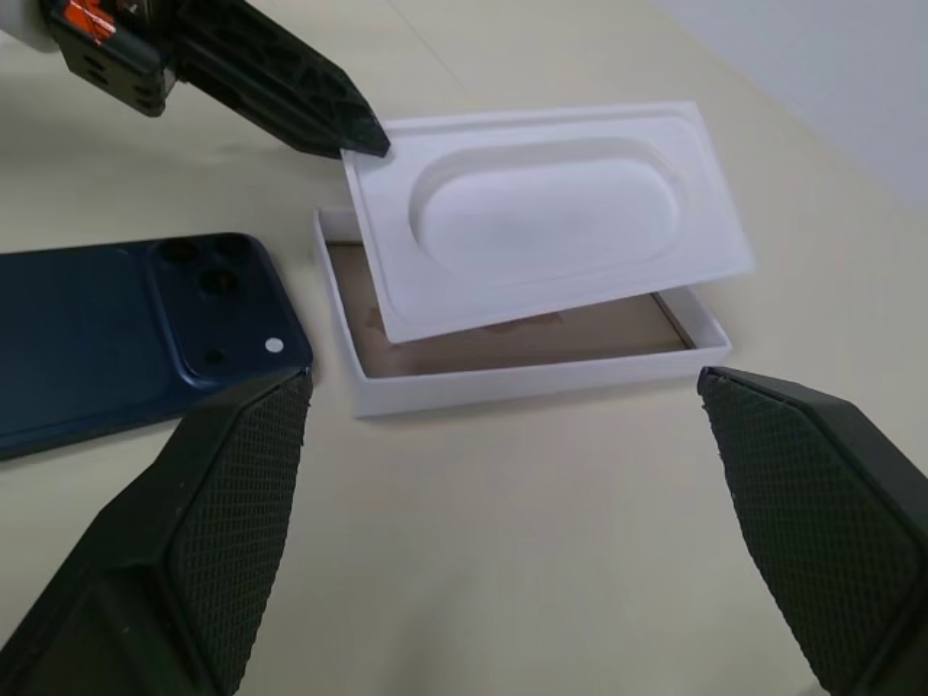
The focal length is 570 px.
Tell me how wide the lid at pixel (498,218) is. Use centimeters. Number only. 7.7
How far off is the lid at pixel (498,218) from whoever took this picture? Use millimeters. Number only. 217
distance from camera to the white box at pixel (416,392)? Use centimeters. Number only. 19.4
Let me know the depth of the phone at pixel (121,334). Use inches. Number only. 7.4
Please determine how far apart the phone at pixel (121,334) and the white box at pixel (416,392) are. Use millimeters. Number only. 100
